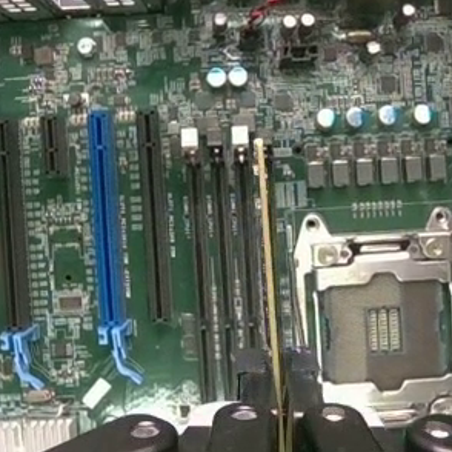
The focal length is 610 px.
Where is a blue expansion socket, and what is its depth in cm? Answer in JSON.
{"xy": [106, 229], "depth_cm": 25.6}
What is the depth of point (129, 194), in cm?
26.4
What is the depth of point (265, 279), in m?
0.263
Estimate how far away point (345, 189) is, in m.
0.264
